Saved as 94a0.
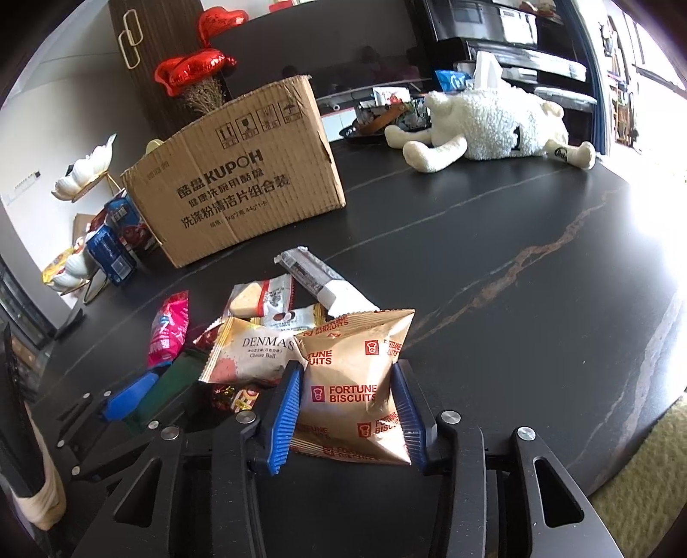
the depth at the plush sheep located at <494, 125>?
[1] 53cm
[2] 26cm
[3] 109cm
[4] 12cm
[2]

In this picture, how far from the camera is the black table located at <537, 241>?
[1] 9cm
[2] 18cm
[2]

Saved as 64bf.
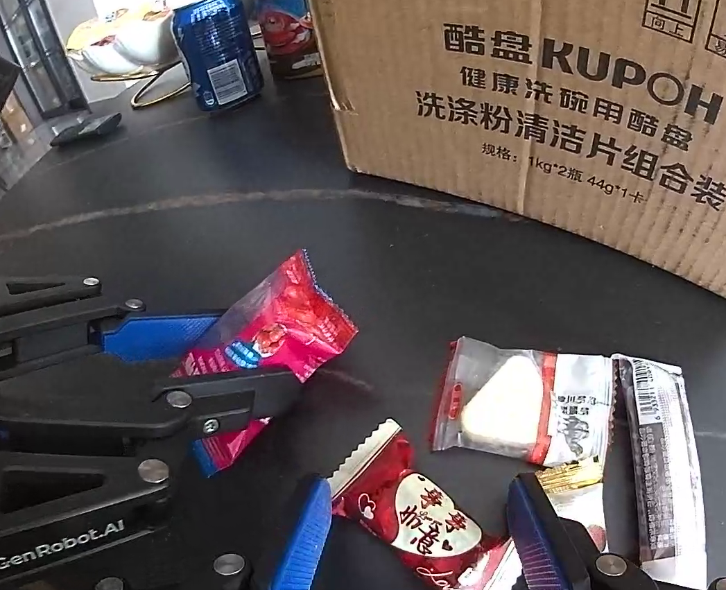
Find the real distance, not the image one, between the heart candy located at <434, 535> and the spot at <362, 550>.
3cm

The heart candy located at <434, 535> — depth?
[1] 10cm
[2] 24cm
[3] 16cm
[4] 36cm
[1]

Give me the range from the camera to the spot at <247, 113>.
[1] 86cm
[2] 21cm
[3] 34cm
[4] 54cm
[3]

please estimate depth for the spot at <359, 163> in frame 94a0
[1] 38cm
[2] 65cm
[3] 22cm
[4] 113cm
[1]

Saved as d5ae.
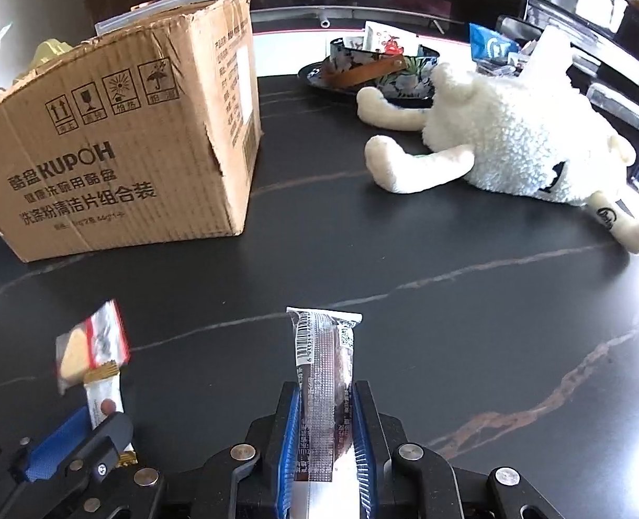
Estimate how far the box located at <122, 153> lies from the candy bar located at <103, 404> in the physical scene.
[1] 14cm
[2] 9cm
[1]

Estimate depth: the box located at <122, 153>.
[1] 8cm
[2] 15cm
[2]

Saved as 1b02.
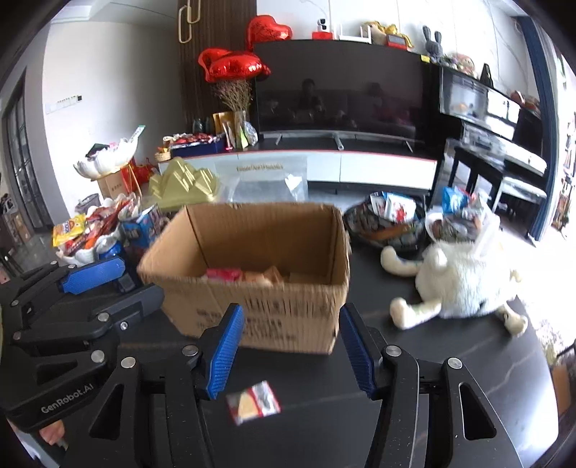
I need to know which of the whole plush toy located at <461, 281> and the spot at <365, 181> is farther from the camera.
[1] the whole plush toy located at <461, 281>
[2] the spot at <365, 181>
[2]

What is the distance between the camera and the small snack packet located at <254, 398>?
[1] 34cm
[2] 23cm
[2]

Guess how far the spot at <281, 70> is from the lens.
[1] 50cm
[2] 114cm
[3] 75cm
[2]

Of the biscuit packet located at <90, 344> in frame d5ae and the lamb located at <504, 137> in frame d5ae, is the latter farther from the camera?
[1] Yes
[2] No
[1]

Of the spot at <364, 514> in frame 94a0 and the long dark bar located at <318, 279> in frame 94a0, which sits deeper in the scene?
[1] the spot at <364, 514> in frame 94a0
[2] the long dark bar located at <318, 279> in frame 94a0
[2]

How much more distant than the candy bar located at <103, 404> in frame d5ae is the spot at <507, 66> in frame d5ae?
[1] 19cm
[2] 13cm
[1]

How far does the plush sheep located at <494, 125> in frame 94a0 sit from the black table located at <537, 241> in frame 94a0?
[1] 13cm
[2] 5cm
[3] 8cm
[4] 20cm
[4]

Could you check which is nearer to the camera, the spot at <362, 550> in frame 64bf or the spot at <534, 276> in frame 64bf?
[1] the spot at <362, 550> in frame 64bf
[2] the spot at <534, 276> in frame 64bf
[1]

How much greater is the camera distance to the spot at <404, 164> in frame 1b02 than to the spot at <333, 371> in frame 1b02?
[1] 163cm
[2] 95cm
[2]

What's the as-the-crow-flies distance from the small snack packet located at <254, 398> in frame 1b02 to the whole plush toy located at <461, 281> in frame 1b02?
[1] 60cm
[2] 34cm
[2]

